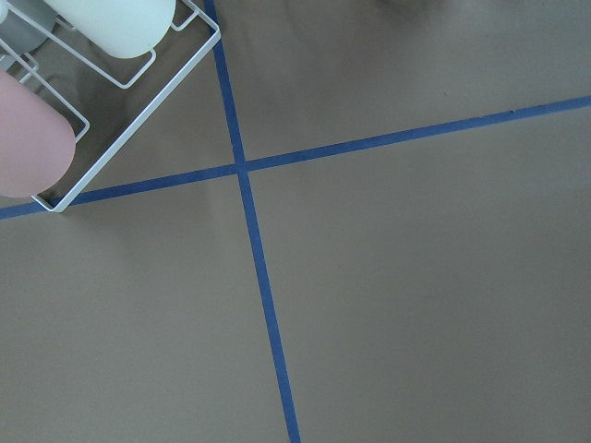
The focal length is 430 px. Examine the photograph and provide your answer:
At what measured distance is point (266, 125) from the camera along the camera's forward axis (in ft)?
1.320

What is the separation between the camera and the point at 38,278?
1.267ft

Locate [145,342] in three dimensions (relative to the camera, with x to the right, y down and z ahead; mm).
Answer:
(-136, 107, 387)

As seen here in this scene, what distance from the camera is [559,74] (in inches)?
16.37

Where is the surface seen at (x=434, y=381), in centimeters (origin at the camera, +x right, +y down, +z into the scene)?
(12.7, 14.5, 39.5)

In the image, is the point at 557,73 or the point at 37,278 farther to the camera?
the point at 557,73

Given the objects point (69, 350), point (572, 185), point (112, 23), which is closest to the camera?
point (112, 23)

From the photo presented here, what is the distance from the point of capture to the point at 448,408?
39.4 cm

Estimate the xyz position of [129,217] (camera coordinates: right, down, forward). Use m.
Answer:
(-0.152, -0.006, 0.393)

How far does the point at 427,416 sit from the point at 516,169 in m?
0.246

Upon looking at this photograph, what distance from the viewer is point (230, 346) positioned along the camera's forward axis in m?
0.390

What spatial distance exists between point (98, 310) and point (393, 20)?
387 millimetres

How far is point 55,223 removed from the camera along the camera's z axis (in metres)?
0.390

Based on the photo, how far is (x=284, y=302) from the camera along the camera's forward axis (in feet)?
1.292

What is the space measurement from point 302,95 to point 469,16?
182 millimetres

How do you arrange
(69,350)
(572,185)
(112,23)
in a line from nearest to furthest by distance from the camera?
(112,23), (69,350), (572,185)

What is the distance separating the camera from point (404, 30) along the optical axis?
412mm

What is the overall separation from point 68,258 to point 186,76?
0.199 meters

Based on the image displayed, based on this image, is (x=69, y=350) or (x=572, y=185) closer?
(x=69, y=350)

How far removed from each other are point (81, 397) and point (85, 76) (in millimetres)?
292

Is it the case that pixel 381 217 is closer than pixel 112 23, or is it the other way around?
pixel 112 23

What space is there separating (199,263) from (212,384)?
4.31 inches

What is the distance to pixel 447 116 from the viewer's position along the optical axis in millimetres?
409
